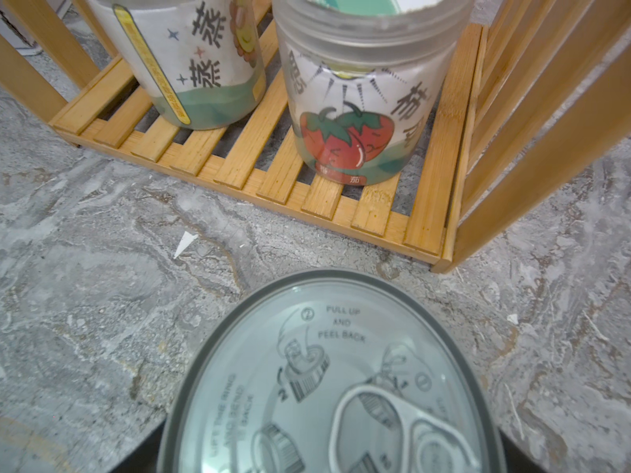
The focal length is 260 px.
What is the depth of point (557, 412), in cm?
13.6
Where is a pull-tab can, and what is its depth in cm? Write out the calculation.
Location: (325, 389)
Opposite edges: (188, 371), (470, 371)
Apparent size = 470 - 188 = 282 px
Physical size ≈ 7.4 cm
Distance = focal length * physical size / apparent size = 260 * 7.4 / 282 = 6.8 cm
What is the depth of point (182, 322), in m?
0.155
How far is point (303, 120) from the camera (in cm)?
13.7
